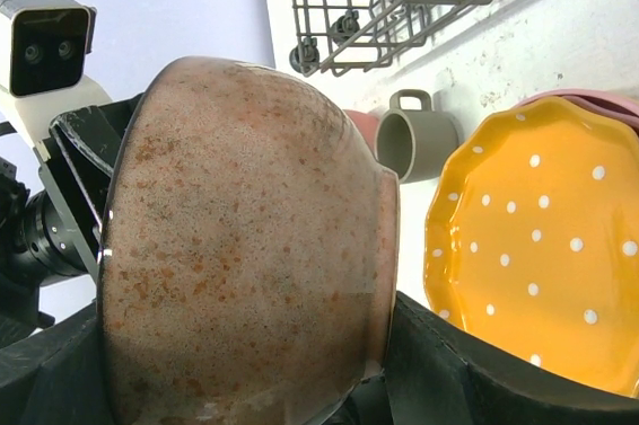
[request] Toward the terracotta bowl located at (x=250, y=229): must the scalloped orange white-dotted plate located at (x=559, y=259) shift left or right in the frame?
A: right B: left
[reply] B
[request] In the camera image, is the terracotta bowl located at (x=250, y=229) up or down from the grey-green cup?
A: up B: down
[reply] B
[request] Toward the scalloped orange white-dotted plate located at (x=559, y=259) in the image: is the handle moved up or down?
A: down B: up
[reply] A
